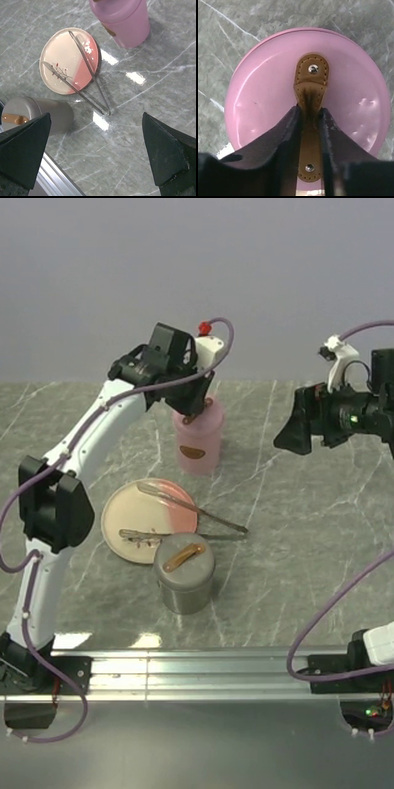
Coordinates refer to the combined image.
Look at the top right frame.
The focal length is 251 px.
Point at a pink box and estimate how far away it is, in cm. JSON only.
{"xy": [264, 94], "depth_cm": 15.0}
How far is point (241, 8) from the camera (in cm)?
31.6
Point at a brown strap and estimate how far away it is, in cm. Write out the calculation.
Location: (311, 81)
Edges: (304, 181), (313, 53)
Span in pixels = √((313 - 304)² + (181 - 53)²) = 128 px
Real span ≈ 8.0 cm
Distance from the camera = focal length · real span / span in pixels = 251 · 8.0 / 128 = 15.7 cm
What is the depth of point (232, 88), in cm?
15.3
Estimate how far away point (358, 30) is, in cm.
31.9
